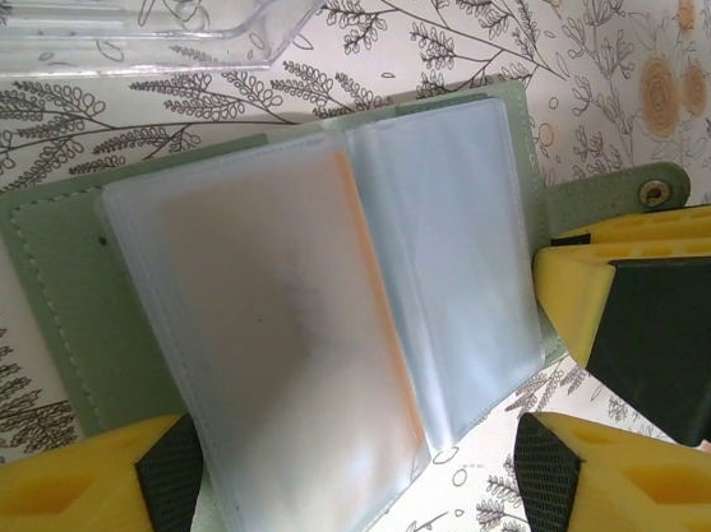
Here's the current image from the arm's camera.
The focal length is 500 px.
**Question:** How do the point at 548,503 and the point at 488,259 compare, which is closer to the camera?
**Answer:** the point at 548,503

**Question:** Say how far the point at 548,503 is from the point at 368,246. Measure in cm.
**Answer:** about 7.2 centimetres

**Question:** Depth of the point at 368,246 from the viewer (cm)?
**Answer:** about 13.1 centimetres

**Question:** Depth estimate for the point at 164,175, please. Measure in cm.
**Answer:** about 9.8 centimetres

